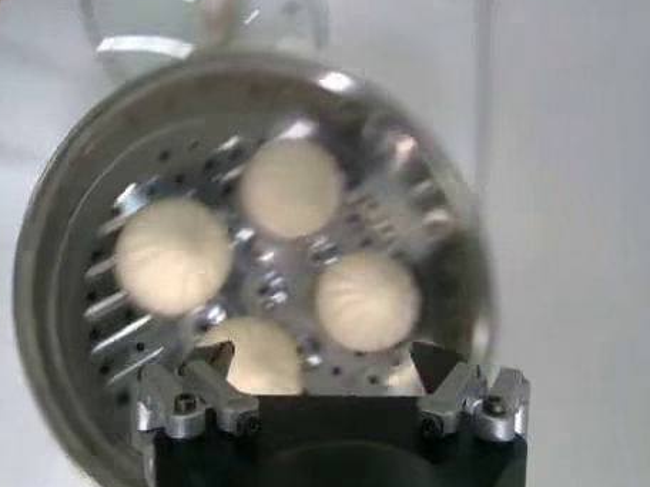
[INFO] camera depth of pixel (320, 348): 34.3 centimeters.
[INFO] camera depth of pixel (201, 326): 31.8 centimeters.
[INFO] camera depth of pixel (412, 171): 35.4 centimeters.
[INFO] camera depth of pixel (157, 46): 50.8 centimeters.
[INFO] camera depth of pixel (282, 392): 28.2 centimeters.
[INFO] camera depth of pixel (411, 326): 33.7 centimeters.
